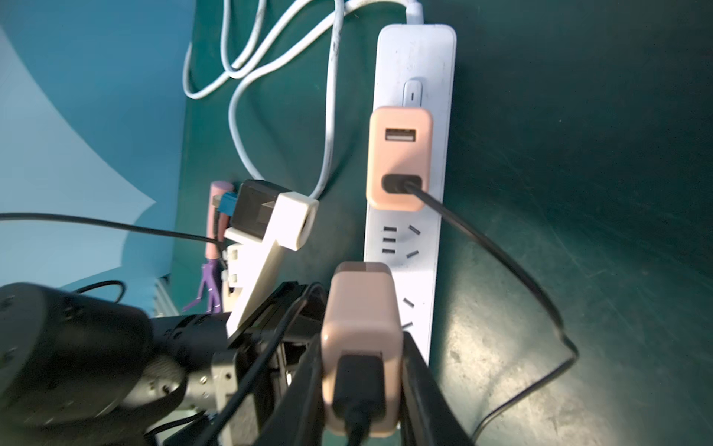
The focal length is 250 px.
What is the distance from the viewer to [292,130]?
255 mm

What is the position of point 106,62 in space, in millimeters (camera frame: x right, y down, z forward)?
(-365, -199, 363)

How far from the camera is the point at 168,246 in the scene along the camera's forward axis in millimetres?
513

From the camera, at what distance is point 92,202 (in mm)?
407

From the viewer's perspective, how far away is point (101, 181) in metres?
0.41

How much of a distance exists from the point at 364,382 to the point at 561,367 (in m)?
0.13

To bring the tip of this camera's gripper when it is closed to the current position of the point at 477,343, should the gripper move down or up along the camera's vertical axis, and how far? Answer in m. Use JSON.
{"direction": "down", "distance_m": 0.027}

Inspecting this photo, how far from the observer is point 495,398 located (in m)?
0.15

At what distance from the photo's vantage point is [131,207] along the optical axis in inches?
17.52

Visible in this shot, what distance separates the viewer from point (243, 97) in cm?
30.6

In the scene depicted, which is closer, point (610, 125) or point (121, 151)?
point (610, 125)

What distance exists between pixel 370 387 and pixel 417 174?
0.07 m

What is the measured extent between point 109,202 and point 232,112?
1.033 feet

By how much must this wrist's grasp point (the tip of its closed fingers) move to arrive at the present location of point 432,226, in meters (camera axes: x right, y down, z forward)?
(0.039, -0.042, 0.050)

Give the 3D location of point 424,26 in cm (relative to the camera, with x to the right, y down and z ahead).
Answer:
(3.7, -9.2, 13.5)

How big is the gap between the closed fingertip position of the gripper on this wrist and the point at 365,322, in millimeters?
29

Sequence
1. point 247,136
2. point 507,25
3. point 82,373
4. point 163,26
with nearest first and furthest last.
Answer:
point 82,373 < point 507,25 < point 247,136 < point 163,26

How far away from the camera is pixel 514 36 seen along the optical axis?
14.1cm

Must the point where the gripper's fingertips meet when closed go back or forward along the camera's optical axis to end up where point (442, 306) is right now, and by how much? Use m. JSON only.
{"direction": "forward", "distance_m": 0.075}

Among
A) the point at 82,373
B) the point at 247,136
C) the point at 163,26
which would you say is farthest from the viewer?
the point at 163,26

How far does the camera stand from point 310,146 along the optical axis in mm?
240

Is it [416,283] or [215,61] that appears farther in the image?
[215,61]

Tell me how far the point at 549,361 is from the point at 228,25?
0.44 meters

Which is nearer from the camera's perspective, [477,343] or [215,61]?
[477,343]

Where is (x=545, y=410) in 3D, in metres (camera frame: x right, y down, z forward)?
(0.105, 0.104, 0.138)

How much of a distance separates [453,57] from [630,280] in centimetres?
13.2

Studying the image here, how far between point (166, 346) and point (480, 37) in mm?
260
